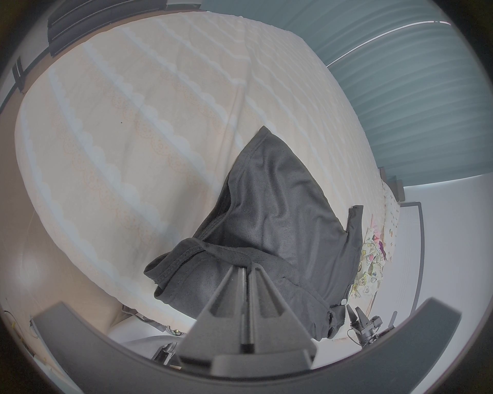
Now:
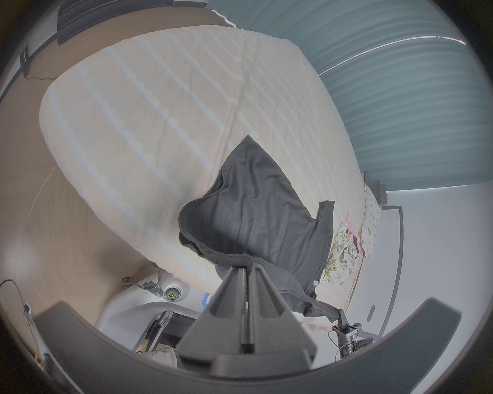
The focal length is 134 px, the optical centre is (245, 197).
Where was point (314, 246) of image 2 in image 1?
[345, 263]
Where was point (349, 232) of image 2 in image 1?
[375, 237]
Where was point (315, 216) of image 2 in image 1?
[345, 227]
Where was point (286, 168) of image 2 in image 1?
[314, 171]
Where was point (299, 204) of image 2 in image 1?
[331, 216]
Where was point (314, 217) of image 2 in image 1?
[345, 228]
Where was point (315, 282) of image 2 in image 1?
[343, 300]
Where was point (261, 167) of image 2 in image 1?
[285, 171]
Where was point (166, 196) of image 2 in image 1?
[140, 230]
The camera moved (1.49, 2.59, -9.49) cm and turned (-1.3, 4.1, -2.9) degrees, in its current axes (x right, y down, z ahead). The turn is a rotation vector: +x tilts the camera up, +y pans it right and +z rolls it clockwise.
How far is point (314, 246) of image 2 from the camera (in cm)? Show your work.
Match in image 1: (345, 263)
Lens distortion: too large to triangulate
Depth ≈ 44.1 cm
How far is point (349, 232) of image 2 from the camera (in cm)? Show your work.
Match in image 1: (375, 237)
Lens distortion: too large to triangulate
Depth ≈ 65.9 cm
